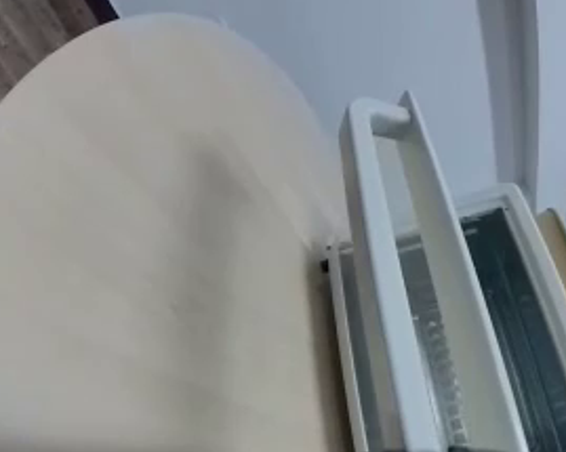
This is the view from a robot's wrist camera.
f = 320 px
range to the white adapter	Not in frame
lens-to-door handle distance	13.3 cm
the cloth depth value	Not in frame
